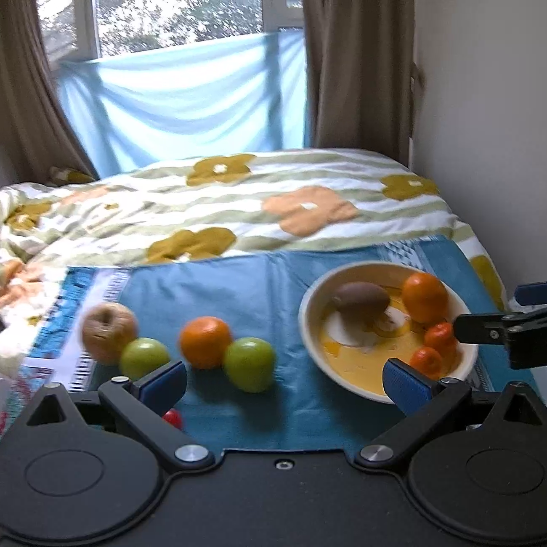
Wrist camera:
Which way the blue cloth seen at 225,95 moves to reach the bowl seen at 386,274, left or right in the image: right.
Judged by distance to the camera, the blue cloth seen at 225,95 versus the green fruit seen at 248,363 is farther.
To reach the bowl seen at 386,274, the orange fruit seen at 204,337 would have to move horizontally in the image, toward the right.
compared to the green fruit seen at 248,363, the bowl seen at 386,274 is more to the right in this shot.
